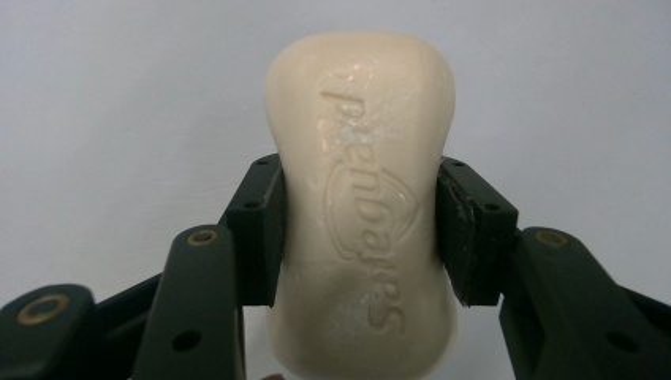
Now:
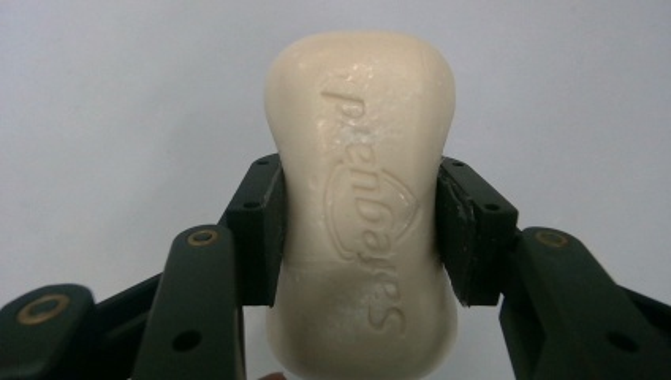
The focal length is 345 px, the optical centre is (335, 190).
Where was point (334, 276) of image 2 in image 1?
moved
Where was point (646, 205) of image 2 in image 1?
[535, 208]
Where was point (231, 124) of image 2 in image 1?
[61, 176]
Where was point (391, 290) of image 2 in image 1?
moved
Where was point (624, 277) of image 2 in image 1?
hidden
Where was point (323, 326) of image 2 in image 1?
moved
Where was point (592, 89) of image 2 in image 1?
[465, 84]
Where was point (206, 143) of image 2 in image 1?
[35, 201]
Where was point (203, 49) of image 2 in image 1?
[20, 95]
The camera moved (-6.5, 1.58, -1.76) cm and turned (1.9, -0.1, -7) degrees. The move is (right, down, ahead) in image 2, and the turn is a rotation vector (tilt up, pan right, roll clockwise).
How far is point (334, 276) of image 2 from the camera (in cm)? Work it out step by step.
In image 1: it moved, so can't triangulate
Depth by eye ≈ 8.1 cm
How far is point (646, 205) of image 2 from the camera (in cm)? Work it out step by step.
In image 1: (535, 208)
Lens distortion: small
Without the rotation = (535, 208) rotated by (-1.9, 0.1, 7) degrees = (532, 244)
Parallax in x = 532 - 646 = -114 px
Pixels from centre = 532 - 335 = 197 px
Depth = (focal length × move right - pixels from centre × move ahead) / parallax = (345 × (-6.5) - 197 × (-1.76)) / (-114) = (-2242.5 - (-346.72)) / (-114) = -1895.78 / (-114) = 16.6 cm
